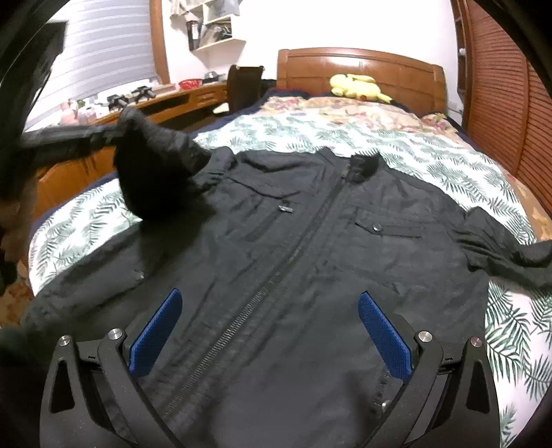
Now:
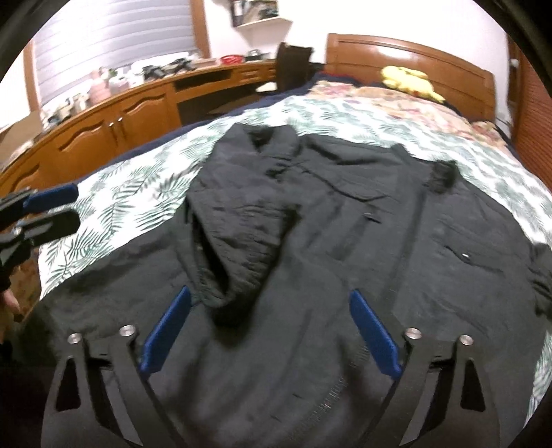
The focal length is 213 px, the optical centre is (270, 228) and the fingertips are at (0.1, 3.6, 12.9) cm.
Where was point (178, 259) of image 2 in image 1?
[139, 252]
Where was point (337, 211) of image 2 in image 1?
[255, 208]
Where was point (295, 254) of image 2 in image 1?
[216, 240]
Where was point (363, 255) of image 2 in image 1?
[272, 236]
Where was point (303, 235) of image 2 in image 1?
[224, 227]
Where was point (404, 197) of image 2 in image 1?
[317, 191]
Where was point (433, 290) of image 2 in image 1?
[334, 257]
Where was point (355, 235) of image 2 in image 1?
[267, 223]
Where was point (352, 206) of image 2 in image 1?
[269, 203]
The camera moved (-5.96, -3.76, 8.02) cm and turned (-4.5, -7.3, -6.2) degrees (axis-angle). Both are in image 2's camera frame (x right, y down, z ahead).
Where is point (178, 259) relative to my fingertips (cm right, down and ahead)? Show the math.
Match in image 1: (139, 252)
Lens distortion: significant, but it mostly cancels in the depth
Corrected for the turn = (139, 252) rotated by (4.5, 7.3, 6.2) degrees = (173, 222)
Parallax in y = 222 - 259 = -37 px
Pixels from centre = 222 - 228 = -6 px
Depth = (focal length * move down - pixels from centre * move ahead) / parallax = (213 * (-3.76) - (-6) * 8.02) / (-37) = (-800.88 - (-48.12)) / (-37) = -752.76 / (-37) = 20.3 cm
Right of the camera ~ -9.5 cm
Down from the camera ~ 3.2 cm
From the fingertips = (right, down, depth) - fingertips = (-9.5, 3.2, 20.3) - (0.1, 3.6, 12.9) = (-9.6, -0.4, 7.4) cm
Would closing now pinch that exact spot? no
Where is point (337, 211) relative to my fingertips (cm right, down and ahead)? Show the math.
Match in image 1: (255, 208)
Lens distortion: small
Corrected for the turn = (255, 208) rotated by (4.5, 7.3, 6.2) degrees = (285, 191)
Parallax in x = 285 - 337 = -52 px
Pixels from centre = 285 - 270 = 15 px
Depth = (focal length * move right - pixels from centre * move ahead) / parallax = (213 * (-5.96) - 15 * 8.02) / (-52) = (-1269.48 - 120.3) / (-52) = -1389.78 / (-52) = 26.7 cm
Right of the camera ~ 8.7 cm
Down from the camera ~ -2.2 cm
From the fingertips = (right, down, depth) - fingertips = (8.7, -2.2, 26.7) - (0.1, 3.6, 12.9) = (8.6, -5.8, 13.8) cm
Would closing now pinch that exact spot? no
